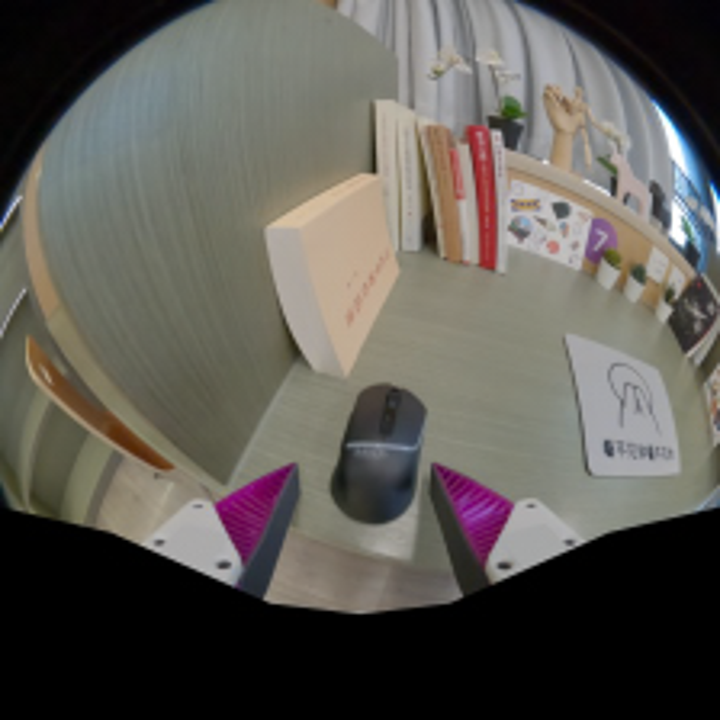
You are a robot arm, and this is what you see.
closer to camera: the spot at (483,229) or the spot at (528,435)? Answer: The spot at (528,435).
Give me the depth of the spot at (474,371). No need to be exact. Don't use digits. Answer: Two hundred seventy-one millimetres.
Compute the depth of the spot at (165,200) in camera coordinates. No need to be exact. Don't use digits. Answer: Ninety millimetres.
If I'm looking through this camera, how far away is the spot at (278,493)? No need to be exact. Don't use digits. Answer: One hundred nineteen millimetres.
